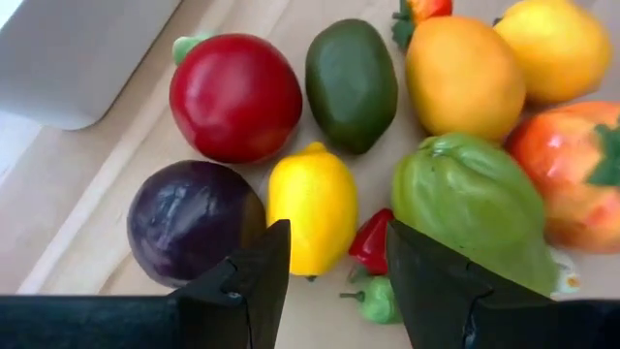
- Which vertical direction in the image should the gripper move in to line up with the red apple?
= up
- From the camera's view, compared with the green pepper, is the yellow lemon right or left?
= left
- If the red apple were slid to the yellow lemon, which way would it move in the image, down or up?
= down
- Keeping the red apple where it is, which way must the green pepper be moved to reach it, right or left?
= left
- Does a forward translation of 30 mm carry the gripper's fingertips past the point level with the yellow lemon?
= No.
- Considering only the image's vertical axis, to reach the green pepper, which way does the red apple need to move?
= down
